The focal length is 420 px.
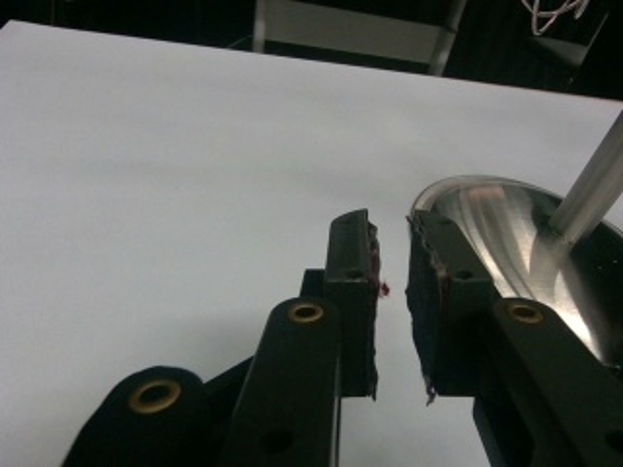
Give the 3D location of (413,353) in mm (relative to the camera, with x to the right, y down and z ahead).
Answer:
(38, 44, 154)

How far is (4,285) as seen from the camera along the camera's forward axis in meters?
0.151

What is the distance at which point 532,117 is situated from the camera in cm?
36.9

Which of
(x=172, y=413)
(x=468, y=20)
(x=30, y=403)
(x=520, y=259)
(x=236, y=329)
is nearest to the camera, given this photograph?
(x=172, y=413)

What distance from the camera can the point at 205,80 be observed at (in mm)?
304

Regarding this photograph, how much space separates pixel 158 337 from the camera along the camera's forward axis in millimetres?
144

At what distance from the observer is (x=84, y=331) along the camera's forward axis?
0.465ft

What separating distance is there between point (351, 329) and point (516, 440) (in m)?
0.032

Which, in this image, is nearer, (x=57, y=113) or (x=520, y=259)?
(x=520, y=259)

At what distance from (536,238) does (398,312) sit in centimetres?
10.2

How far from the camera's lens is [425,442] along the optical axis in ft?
0.422

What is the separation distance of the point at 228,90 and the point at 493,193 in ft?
0.622

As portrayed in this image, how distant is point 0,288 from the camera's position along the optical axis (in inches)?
5.87

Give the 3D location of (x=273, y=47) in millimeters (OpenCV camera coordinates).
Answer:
(-151, -762, 1752)

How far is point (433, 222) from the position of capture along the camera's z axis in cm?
9.7

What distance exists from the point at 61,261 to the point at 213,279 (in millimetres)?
54

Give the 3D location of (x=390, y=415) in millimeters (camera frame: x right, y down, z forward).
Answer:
(26, 59, 134)

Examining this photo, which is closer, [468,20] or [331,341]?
[331,341]

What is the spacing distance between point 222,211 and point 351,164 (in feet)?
0.290

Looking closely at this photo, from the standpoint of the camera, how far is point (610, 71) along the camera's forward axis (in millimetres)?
1251

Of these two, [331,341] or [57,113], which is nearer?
[331,341]

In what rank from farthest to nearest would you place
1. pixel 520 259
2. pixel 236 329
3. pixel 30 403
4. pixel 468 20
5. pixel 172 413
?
pixel 468 20, pixel 520 259, pixel 236 329, pixel 30 403, pixel 172 413

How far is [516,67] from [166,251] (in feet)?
7.100
